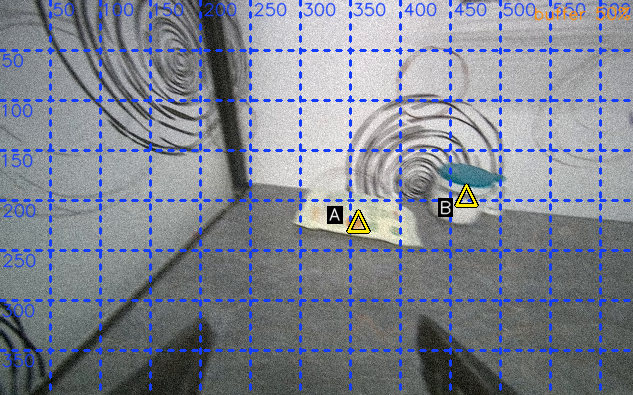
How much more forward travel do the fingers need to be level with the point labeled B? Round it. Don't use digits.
Twenty-seven centimetres.

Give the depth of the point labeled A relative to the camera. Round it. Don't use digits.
Thirty-eight centimetres.

